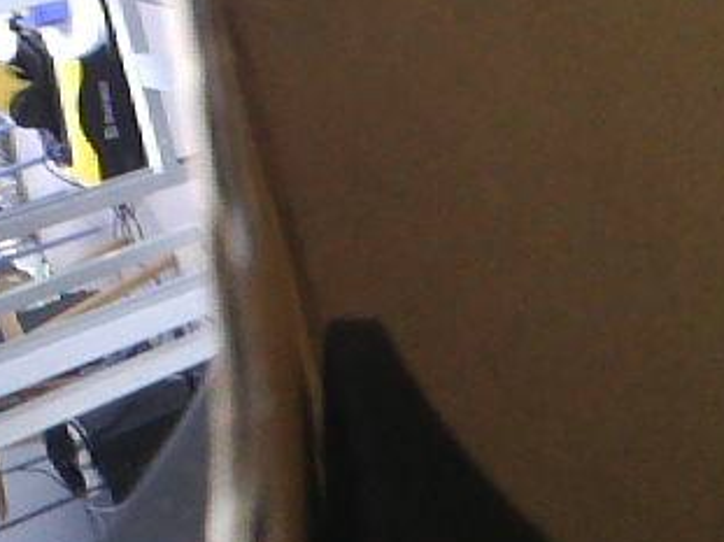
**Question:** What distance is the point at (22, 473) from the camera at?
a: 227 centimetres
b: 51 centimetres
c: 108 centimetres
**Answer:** a

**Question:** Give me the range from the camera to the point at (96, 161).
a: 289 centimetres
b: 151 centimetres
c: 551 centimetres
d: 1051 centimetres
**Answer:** a

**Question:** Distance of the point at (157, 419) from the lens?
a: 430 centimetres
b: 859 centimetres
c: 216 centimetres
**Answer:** c

